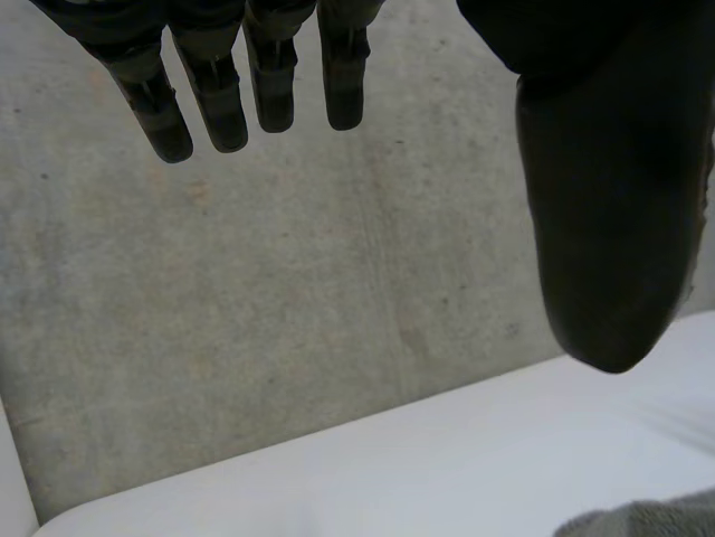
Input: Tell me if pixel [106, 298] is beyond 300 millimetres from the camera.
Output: yes
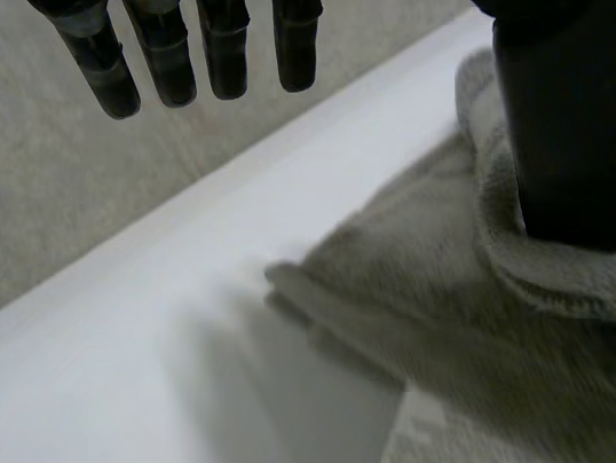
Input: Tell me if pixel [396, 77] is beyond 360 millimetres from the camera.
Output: yes
